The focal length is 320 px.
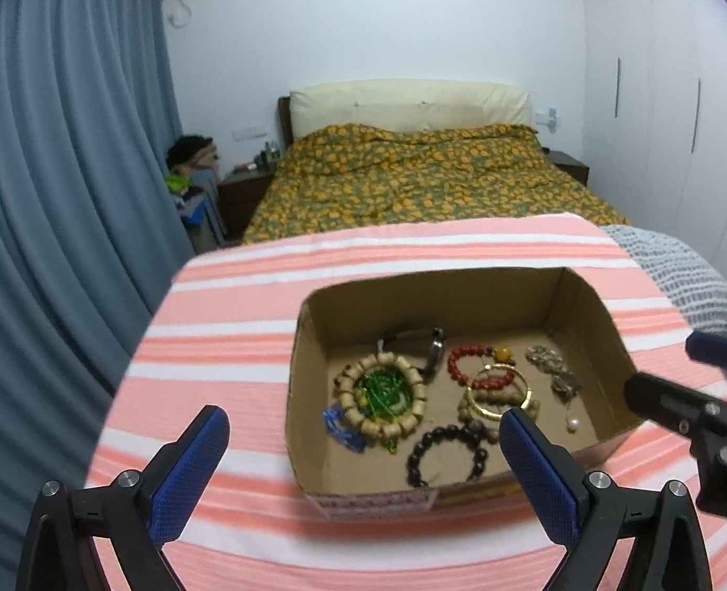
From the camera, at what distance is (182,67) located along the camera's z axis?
163.3cm

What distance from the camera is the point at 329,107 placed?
1.82 m

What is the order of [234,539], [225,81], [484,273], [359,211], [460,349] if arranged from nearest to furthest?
1. [234,539]
2. [484,273]
3. [460,349]
4. [359,211]
5. [225,81]

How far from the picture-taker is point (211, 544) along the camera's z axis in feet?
0.65

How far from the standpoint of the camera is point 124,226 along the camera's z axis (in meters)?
1.25

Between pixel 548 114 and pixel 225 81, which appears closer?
pixel 225 81

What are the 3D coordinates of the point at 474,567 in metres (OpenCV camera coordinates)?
(0.088, 0.210, 0.175)

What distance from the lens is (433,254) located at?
508mm

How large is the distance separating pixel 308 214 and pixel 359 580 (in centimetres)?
131.1

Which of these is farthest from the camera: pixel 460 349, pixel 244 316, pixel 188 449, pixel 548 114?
pixel 548 114

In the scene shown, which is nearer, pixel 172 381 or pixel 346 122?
pixel 172 381

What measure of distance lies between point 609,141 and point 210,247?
305.4 cm

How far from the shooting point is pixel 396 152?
177.5cm

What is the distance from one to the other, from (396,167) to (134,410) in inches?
67.86

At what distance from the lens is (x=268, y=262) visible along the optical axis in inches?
21.25

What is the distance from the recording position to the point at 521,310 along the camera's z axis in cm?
34.1

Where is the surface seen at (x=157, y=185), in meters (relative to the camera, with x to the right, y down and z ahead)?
(-1.114, -0.616, 1.434)

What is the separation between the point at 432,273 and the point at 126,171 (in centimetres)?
164.2

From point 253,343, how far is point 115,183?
1446 mm

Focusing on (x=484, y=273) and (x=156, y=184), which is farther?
(x=156, y=184)

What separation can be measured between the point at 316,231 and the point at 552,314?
3.198ft

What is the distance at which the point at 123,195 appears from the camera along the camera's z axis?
121.6cm

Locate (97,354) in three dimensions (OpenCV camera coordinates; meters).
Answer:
(-1.137, 0.229, 1.017)
